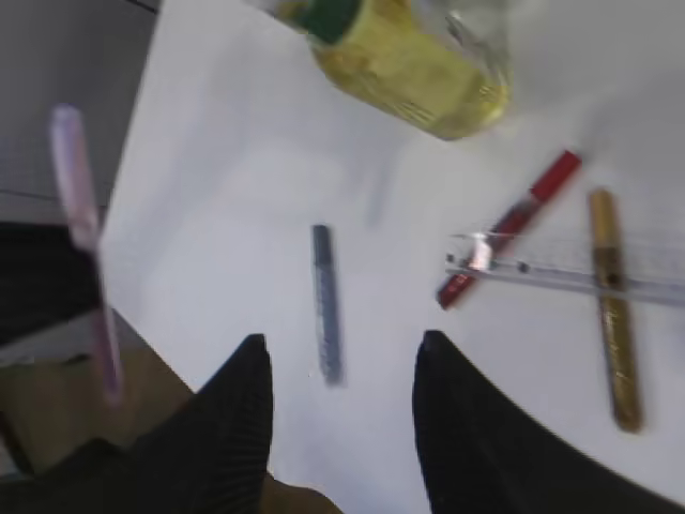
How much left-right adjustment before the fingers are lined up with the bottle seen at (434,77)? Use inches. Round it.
right: 2 in

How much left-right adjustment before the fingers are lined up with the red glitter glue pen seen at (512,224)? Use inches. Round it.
right: 4 in

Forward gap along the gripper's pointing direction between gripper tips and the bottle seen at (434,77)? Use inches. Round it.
8 in

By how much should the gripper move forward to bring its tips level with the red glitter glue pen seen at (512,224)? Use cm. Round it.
21 cm

